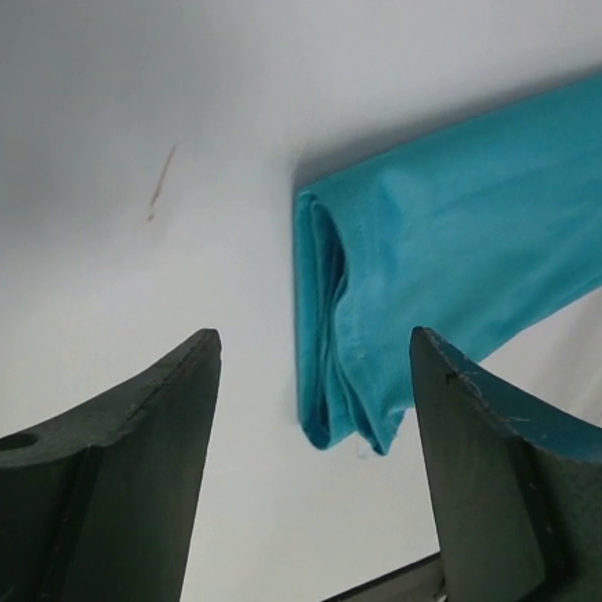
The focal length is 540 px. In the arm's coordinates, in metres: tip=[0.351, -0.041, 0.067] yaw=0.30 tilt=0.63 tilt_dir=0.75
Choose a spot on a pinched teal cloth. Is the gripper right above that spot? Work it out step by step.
Pinched teal cloth: pixel (467, 232)
Where the gripper would land: (224, 247)
Offset right in the picture ≈ 0.115 m
Offset up in the picture ≈ -0.028 m (measured parallel to the ground, though from here the point appears above the landing spot)
Picture right, in the arm's axes = (cos(yaw), sin(yaw)) = (cos(0.30), sin(0.30)) = (0.955, 0.296)
Picture up, in the arm's axes = (-sin(yaw), cos(yaw)) = (-0.296, 0.955)
Move = offset right · picture right + offset up · picture up = 0.115 · (0.955, 0.296) + (-0.028) · (-0.296, 0.955) = (0.118, 0.007) m
New position = tip + move = (0.351, -0.041) + (0.118, 0.007) = (0.469, -0.034) m
Distance to move = √(0.118² + 0.007²) = 0.118 m
Lined up (within 0.02 m)? 0.118 ≥ 0.02, so no
